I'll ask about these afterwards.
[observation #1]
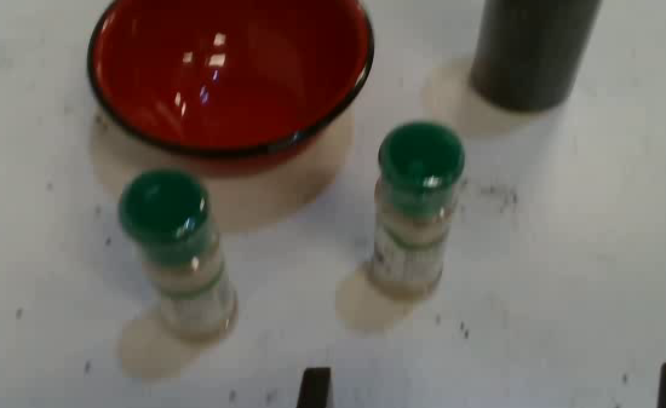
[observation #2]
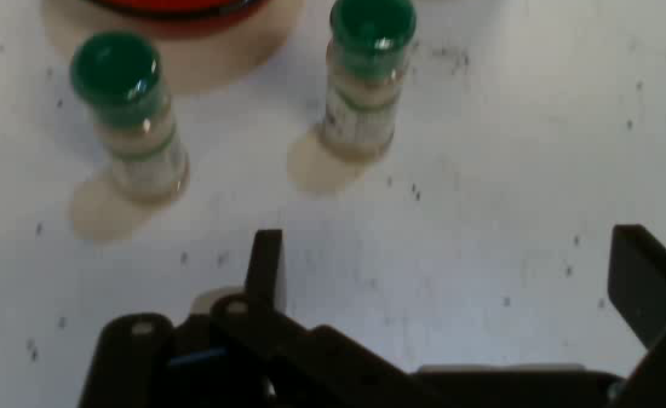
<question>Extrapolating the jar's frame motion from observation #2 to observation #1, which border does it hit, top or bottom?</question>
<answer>bottom</answer>
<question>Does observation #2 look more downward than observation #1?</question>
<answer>yes</answer>
